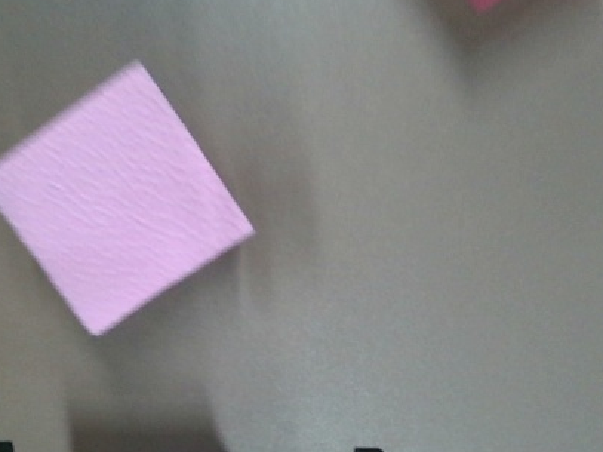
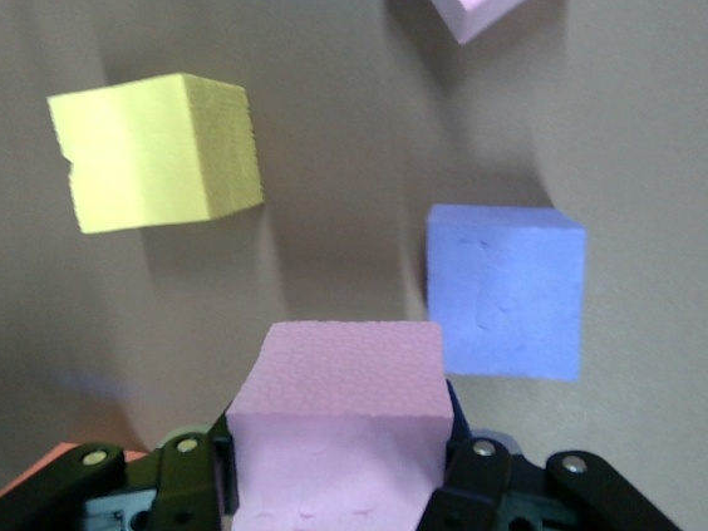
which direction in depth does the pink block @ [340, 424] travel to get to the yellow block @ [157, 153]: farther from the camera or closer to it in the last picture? Farther
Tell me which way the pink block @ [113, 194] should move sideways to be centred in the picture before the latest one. Right
